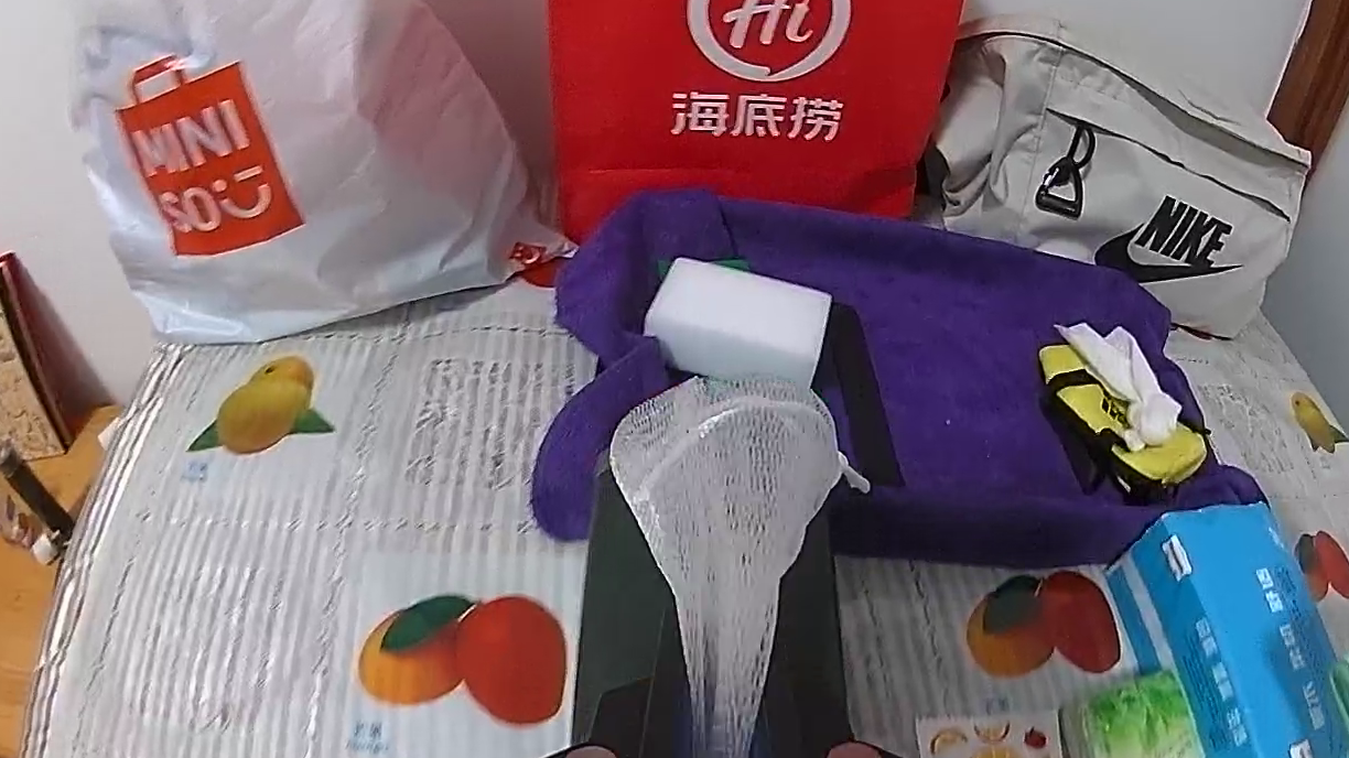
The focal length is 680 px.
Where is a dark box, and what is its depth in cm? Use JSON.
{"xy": [622, 630], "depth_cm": 18.8}
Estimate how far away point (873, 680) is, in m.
0.250
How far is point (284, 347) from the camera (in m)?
0.323
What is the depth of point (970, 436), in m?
0.329
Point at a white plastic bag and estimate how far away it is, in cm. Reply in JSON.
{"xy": [263, 68], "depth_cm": 19.1}
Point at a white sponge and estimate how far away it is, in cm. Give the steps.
Position in the image: (737, 322)
Endpoints: (652, 304), (821, 350)
Size in the image = √((821 - 652)² + (350 - 304)²) = 175 px
Actual size ≈ 8.0 cm
Distance = focal length × actual size / size in the image = 680 × 8.0 / 175 = 31.1 cm
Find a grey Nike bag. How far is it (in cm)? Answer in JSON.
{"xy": [1123, 190], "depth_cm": 36.0}
